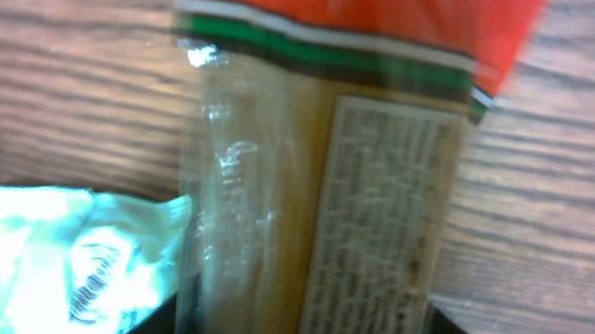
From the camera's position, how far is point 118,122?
0.105m

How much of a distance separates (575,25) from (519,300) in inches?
3.10

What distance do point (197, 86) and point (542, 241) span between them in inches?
4.40

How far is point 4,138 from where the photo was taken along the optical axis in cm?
11.2

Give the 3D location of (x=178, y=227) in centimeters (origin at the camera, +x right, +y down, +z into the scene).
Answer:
(-3.4, 1.7, 9.3)

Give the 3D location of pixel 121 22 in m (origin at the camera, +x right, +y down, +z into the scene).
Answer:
(-0.054, -0.044, 0.098)

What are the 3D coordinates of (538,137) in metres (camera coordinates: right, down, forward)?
(0.066, -0.008, 0.087)

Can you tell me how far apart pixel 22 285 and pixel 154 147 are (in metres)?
0.051

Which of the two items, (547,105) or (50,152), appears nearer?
(547,105)

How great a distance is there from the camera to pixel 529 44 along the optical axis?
0.083 meters

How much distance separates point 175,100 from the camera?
100 millimetres

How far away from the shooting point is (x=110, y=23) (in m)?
0.099

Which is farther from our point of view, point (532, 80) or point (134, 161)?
point (134, 161)

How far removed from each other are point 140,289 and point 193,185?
0.109 ft

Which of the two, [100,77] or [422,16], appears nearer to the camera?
[422,16]

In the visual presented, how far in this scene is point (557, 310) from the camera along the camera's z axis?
9.5 centimetres

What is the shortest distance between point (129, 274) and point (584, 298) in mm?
131

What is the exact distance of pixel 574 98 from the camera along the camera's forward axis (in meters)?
0.084

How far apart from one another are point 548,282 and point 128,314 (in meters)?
0.122

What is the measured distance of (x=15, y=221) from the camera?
0.092 metres

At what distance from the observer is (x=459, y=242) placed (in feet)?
0.314
